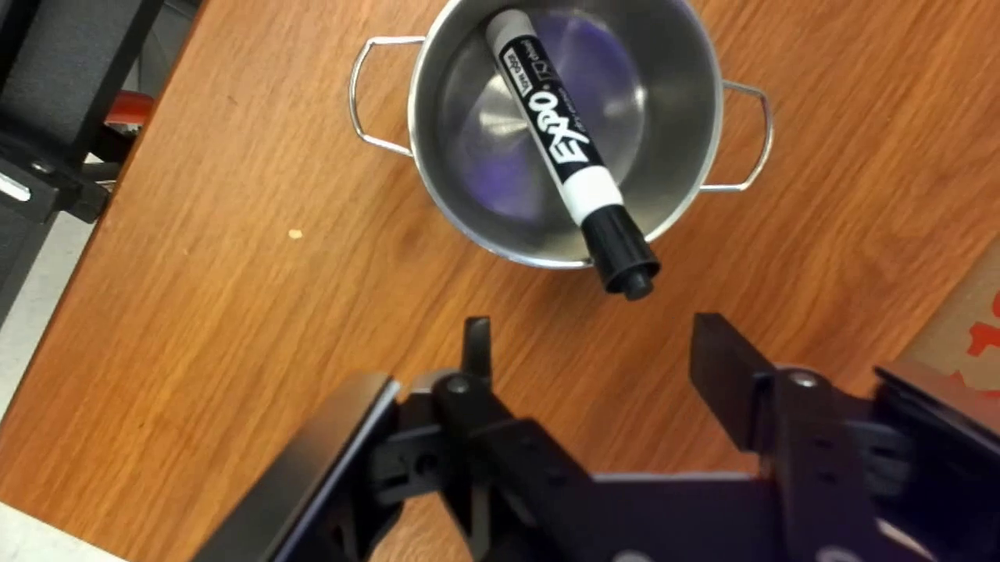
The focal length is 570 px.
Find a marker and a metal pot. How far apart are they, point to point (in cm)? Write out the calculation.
Marker: pixel (626, 264), depth ≈ 15.8 cm
Metal pot: pixel (630, 49), depth ≈ 21.2 cm
Difference across the image ≈ 8.2 cm
Depth difference = 21.2 − 15.8 = 5.4 cm
Distance = √(difference across the image² + depth difference²) = √(8.2² + 5.4²) = 9.8 cm
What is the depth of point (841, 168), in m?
0.246
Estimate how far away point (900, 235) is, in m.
0.252
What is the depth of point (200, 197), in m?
0.247
